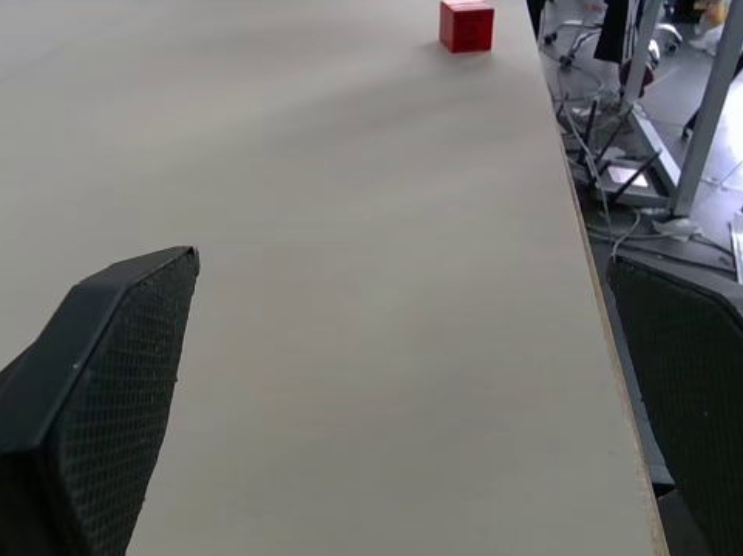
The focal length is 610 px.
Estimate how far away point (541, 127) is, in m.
0.348
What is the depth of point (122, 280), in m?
0.080
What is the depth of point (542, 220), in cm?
26.6
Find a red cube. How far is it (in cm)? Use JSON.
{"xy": [467, 23], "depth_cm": 45.8}
